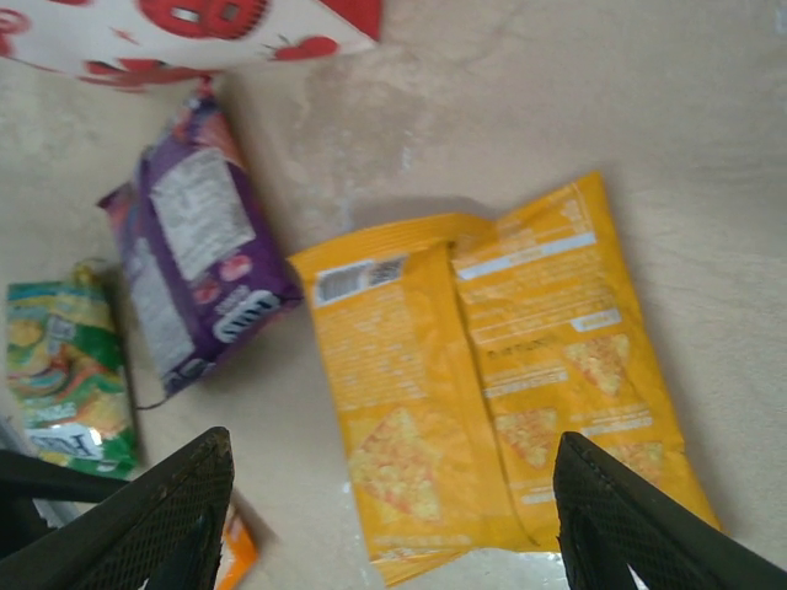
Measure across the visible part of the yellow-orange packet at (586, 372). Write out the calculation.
Physical span ~ 5.6 cm
Edge pixels: (489, 406), (653, 350)
Span in pixels = sqrt((653 - 489)**2 + (406 - 350)**2) = 173 px
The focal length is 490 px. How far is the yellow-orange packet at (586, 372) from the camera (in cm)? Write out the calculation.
Depth = focal length * physical span / span in pixels = 490 * 5.6 / 173 = 15.9 cm
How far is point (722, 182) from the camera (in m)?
0.154
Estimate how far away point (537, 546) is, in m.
0.165
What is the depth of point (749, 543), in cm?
15.2
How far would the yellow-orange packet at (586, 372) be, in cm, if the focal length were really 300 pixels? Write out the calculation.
Depth = focal length * physical span / span in pixels = 300 * 5.6 / 173 = 9.7 cm
